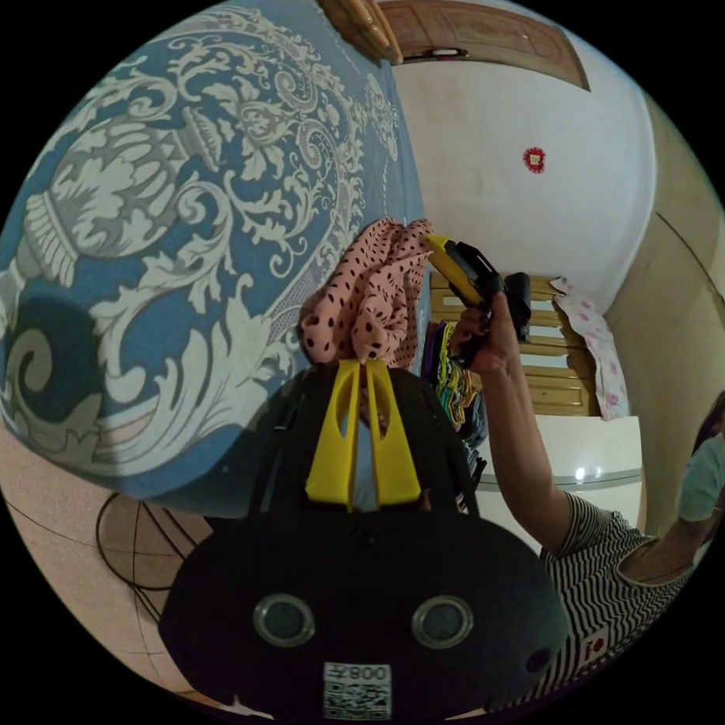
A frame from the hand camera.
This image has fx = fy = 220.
1. How much farther off is the spot at (x=530, y=241) than the spot at (x=230, y=366)?
a. 328.1 cm
b. 186.4 cm
b
2. I want the one farther from the camera, the spot at (x=199, y=406) or the spot at (x=433, y=344).
a. the spot at (x=199, y=406)
b. the spot at (x=433, y=344)
b
3. Can you tell if the spot at (x=259, y=287) is more than 9 cm away from the camera?
a. No
b. Yes
b
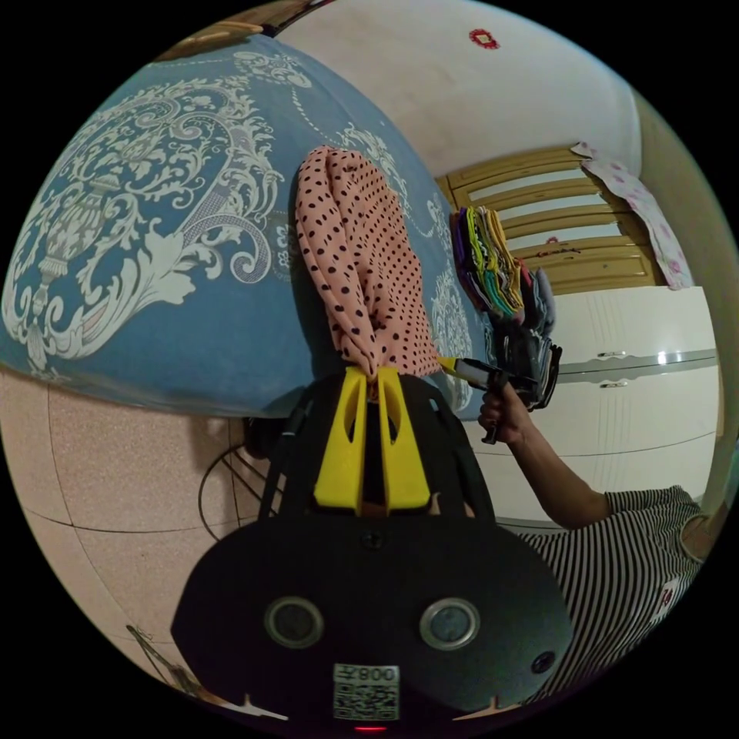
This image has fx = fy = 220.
4. I want the one farther from the camera, the spot at (x=225, y=399) or the spot at (x=515, y=345).
a. the spot at (x=225, y=399)
b. the spot at (x=515, y=345)
b
5. Can you tell if the spot at (x=225, y=516) is more than 27 cm away from the camera?
a. Yes
b. No
a
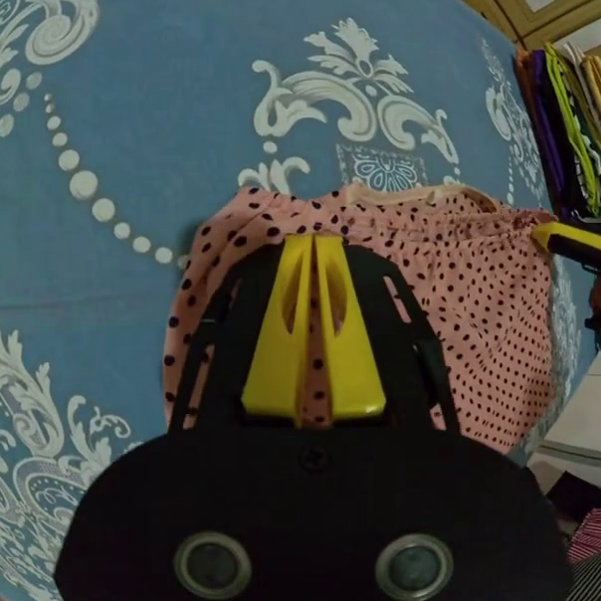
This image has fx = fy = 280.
6. I want the one farther from the camera, the spot at (x=357, y=53) or the spot at (x=437, y=100).
a. the spot at (x=357, y=53)
b. the spot at (x=437, y=100)
b
7. Can you tell if the spot at (x=98, y=322) is more than 11 cm away from the camera?
a. No
b. Yes
b
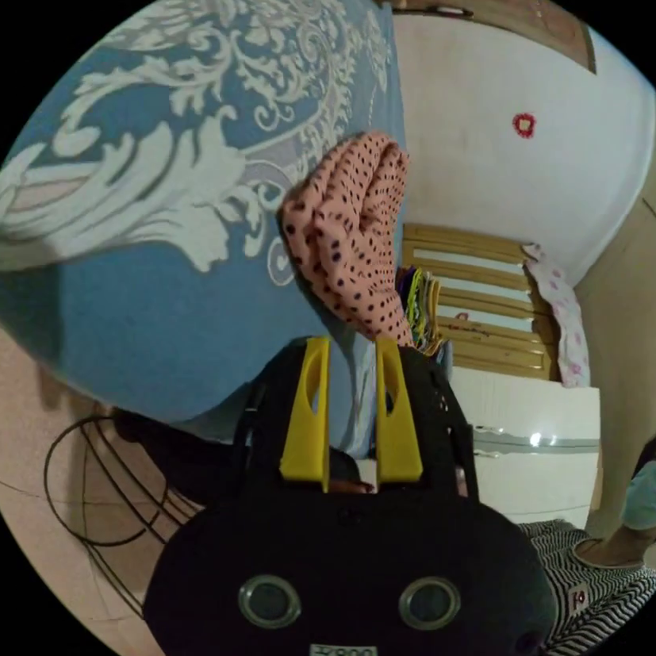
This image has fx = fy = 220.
8. I want the one farther from the camera, the spot at (x=401, y=279) or the spot at (x=444, y=228).
a. the spot at (x=444, y=228)
b. the spot at (x=401, y=279)
a
9. Can you tell if the spot at (x=186, y=216) is more than 14 cm away from the camera?
a. Yes
b. No
b
